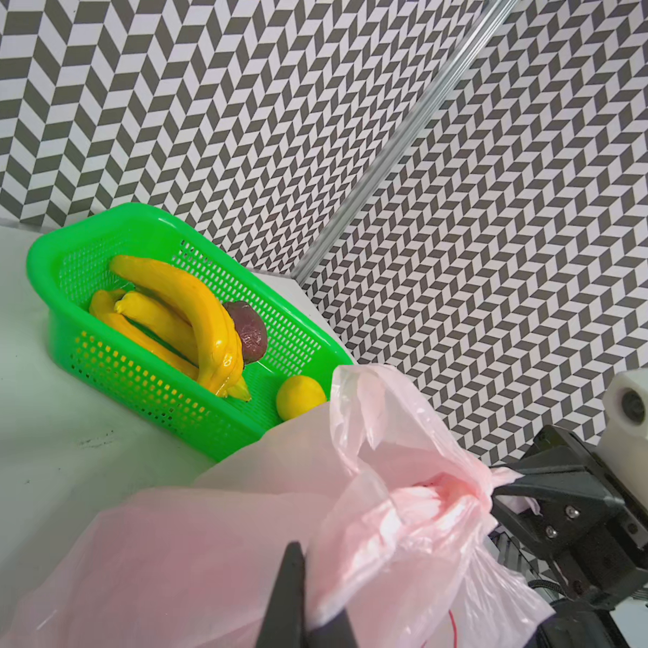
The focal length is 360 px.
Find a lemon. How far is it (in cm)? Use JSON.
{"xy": [298, 397], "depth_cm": 49.2}
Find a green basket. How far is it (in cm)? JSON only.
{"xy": [216, 424], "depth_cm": 35.6}
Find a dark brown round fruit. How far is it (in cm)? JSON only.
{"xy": [248, 322], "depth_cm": 48.2}
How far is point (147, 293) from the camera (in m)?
0.415
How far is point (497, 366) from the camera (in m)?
0.733
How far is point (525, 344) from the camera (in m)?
0.705
